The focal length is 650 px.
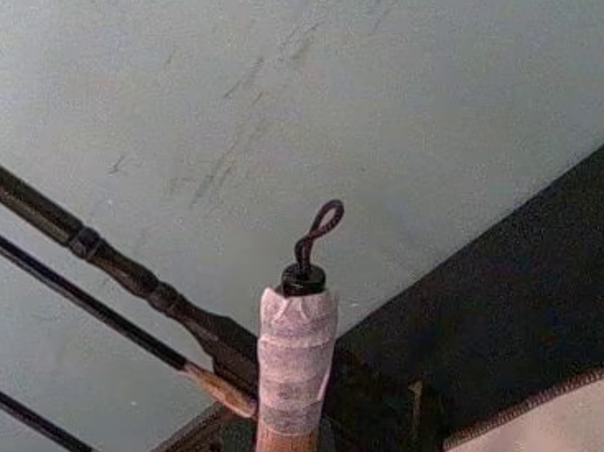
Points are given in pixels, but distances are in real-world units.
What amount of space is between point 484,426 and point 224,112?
0.242m

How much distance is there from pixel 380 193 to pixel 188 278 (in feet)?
0.600

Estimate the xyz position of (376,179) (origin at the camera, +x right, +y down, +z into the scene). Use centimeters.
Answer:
(4.7, -3.0, 42.9)

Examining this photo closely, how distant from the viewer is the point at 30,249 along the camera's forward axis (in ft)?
1.786

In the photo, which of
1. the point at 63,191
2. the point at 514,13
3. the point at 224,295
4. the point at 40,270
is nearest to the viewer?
the point at 40,270

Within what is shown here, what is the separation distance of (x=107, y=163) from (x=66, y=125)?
0.039 m

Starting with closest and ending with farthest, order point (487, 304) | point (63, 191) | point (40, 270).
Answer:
1. point (40, 270)
2. point (487, 304)
3. point (63, 191)

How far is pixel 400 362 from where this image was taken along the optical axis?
1.372 feet

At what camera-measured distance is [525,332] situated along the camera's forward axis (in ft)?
1.096

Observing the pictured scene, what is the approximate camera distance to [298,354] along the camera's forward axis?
117 mm

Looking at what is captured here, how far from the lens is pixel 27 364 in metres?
0.662

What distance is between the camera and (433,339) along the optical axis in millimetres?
402

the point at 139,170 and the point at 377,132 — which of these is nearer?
the point at 377,132

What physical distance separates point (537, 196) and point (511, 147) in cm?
3.4

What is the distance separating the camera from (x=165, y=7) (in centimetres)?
38.0

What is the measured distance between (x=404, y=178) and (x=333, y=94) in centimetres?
7.3

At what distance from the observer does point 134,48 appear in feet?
1.316

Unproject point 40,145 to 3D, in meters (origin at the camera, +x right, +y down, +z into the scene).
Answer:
(-0.194, -0.060, 0.467)

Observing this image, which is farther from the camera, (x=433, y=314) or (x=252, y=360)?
(x=433, y=314)

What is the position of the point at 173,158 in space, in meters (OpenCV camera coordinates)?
(-0.090, -0.047, 0.450)

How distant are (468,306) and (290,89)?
169 mm

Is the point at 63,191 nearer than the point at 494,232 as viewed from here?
No

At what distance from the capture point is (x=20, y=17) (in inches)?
15.82
